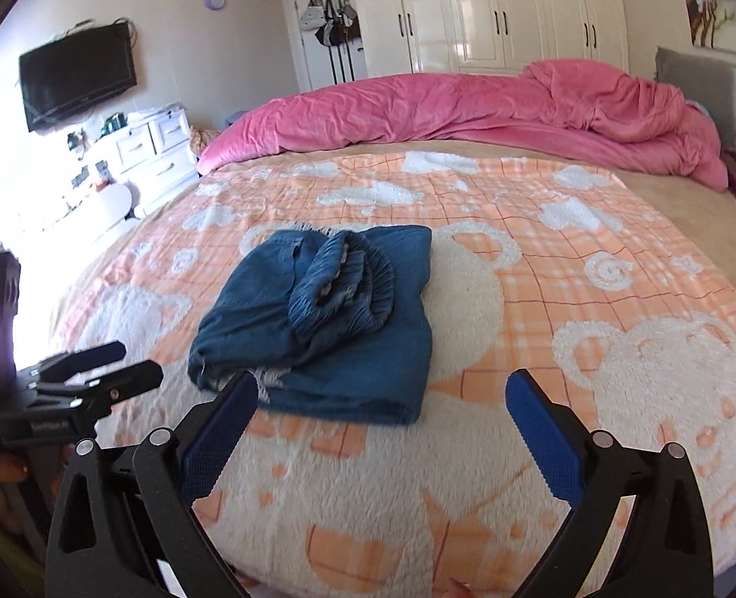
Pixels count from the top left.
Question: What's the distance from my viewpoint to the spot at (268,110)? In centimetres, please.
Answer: About 84.4 cm from the camera.

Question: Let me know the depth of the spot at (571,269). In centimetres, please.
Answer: Somewhere near 27.8 cm.

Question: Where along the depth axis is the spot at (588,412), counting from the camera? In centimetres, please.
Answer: 16.0 cm.

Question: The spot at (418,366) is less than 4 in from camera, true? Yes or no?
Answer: No

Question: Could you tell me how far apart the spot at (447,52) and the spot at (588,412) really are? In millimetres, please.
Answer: They're about 2765 mm apart.

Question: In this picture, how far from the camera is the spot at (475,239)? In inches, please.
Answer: Around 13.6 in.

